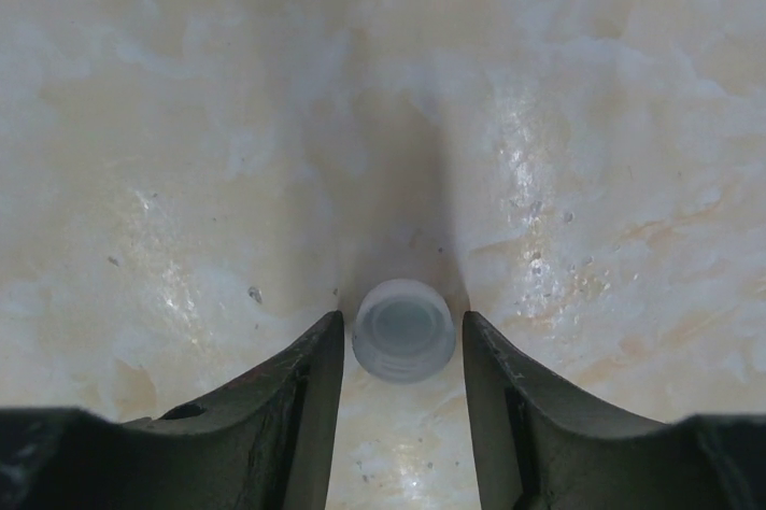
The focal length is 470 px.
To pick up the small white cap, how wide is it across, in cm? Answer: 3.2 centimeters
